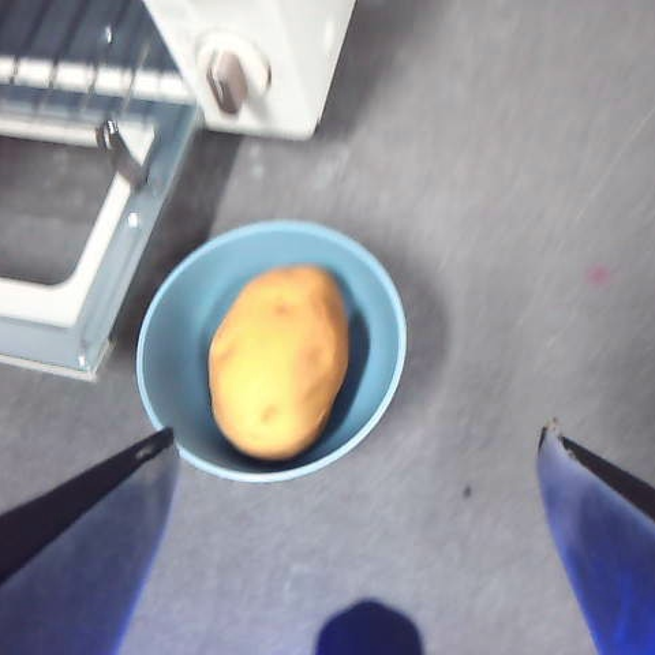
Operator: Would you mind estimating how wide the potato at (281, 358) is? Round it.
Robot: Probably around 6 cm.
